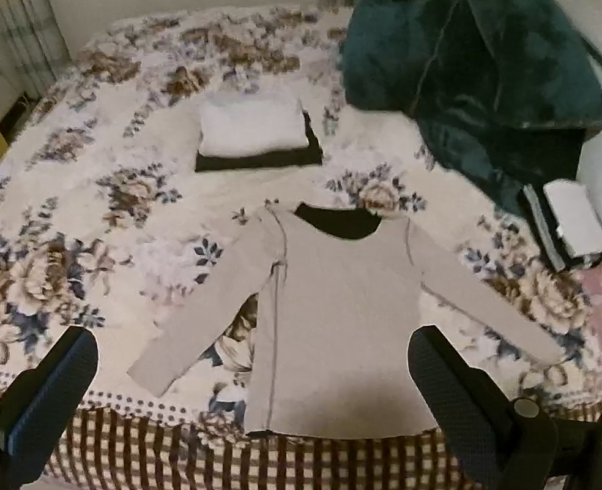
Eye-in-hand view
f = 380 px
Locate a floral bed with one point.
(79, 267)

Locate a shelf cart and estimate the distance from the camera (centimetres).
No shelf cart in this image.

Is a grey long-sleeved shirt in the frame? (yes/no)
Yes.

